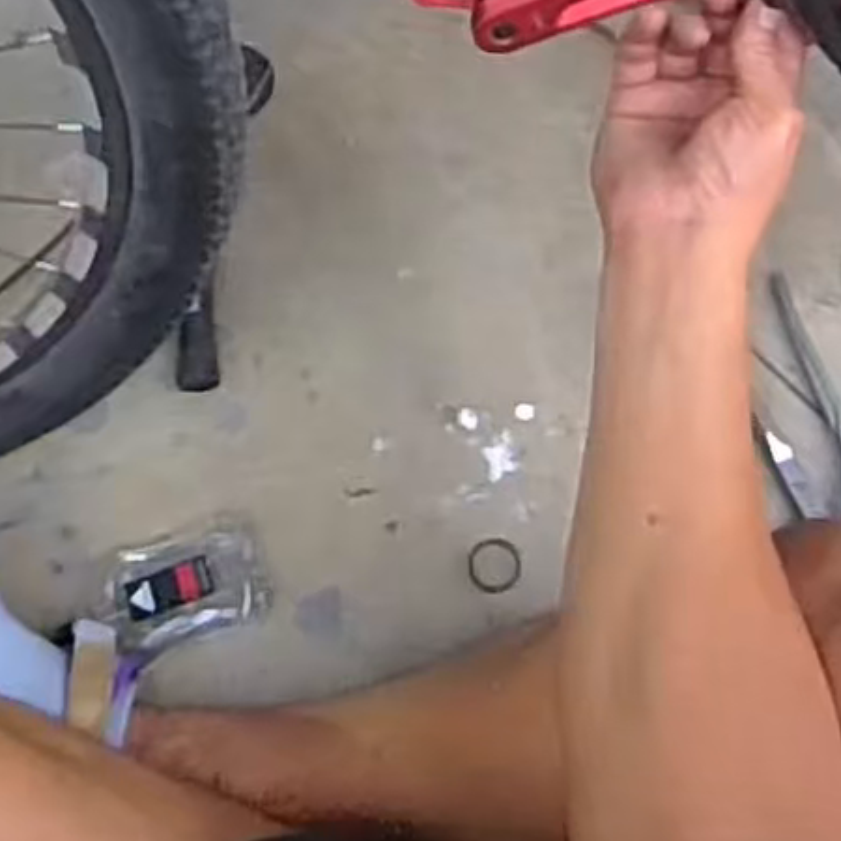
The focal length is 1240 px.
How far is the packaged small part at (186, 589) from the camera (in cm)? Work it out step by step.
Endpoints: (102, 617), (264, 571)
Real span ≈ 10.3 cm
Span in the image = √((264 − 102)² + (617 − 571)²) = 168 px
Depth = focal length × real span / span in the image = 1240 × 10.3 / 168 = 76.0 cm
